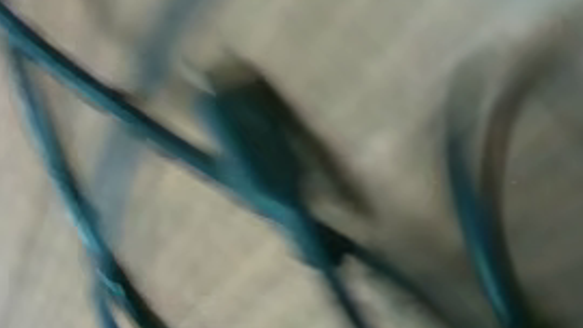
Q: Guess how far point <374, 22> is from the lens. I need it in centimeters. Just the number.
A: 10.2
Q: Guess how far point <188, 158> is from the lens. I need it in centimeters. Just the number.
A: 15.5
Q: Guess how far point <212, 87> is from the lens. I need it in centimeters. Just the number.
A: 13.7
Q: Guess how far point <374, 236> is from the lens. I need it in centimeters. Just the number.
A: 12.0
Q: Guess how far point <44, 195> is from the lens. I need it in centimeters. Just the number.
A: 22.3
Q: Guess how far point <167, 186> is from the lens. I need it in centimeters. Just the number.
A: 16.6
